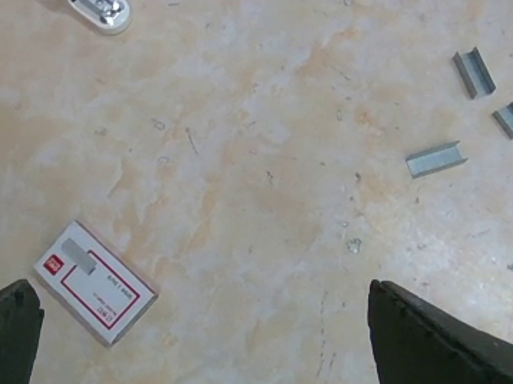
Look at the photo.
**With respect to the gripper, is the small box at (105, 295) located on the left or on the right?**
Should be left.

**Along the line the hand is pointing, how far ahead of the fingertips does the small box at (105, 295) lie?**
The small box at (105, 295): 3.8 inches.

